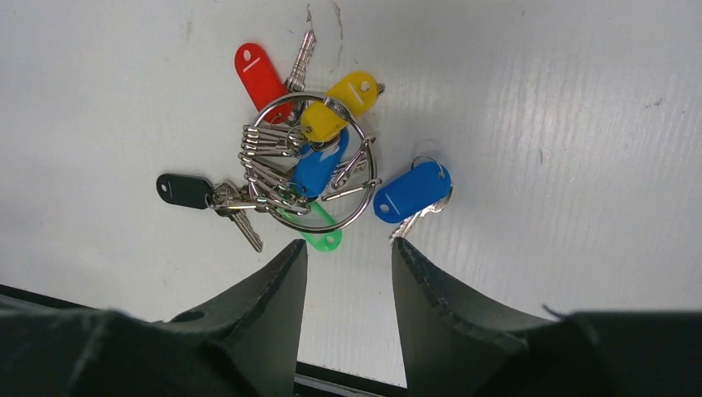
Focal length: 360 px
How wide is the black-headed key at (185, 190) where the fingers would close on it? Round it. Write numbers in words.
two centimetres

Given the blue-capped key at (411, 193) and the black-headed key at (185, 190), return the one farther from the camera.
the black-headed key

